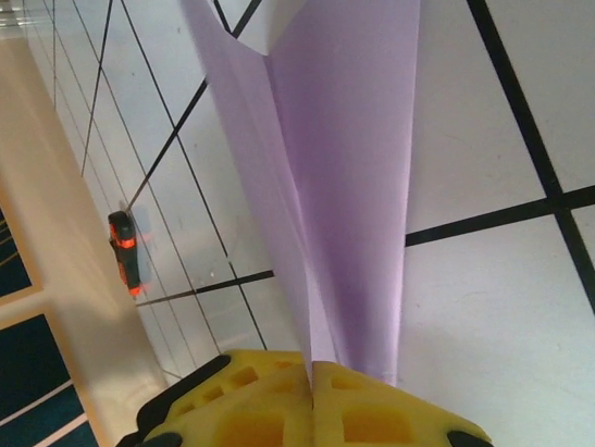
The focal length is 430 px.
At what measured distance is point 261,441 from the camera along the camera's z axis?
0.237 feet

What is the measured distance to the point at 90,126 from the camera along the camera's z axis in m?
0.46

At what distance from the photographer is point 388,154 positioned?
0.13 meters

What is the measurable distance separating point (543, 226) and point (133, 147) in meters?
0.33

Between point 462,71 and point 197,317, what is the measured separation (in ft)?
1.04

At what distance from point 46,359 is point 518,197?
681mm

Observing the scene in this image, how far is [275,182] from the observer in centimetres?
17.8

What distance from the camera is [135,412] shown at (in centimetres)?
64.2

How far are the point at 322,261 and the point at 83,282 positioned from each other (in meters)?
0.59

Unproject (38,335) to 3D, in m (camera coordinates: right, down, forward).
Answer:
(-0.369, 0.160, 0.609)

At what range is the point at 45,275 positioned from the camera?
24.67 inches

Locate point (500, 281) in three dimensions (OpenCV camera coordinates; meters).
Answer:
(0.054, 0.015, 0.113)

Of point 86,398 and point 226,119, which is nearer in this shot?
point 226,119

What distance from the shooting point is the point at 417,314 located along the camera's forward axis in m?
0.14

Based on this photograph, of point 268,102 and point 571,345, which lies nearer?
point 571,345

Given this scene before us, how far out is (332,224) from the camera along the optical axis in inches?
6.15

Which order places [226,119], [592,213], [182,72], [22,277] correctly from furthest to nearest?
[22,277] → [182,72] → [226,119] → [592,213]

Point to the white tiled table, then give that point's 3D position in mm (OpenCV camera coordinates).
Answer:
(520, 323), at (59, 27, 113)
